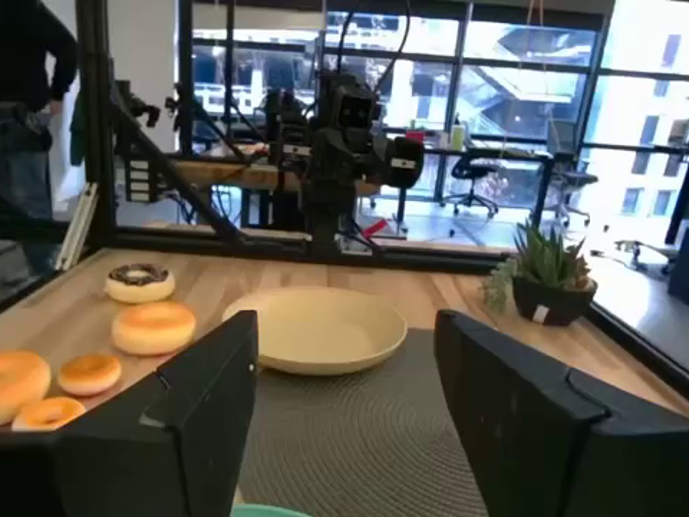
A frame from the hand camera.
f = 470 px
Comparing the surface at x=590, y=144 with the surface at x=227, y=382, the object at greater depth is the surface at x=590, y=144.
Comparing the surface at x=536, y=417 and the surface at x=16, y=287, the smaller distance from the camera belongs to the surface at x=536, y=417.
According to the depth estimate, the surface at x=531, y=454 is seven centimetres from the camera.
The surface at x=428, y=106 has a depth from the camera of four hundred thirty-four centimetres.
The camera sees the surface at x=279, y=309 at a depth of fifty-six centimetres.
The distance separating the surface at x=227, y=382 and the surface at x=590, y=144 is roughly four hundred eighty-seven centimetres.
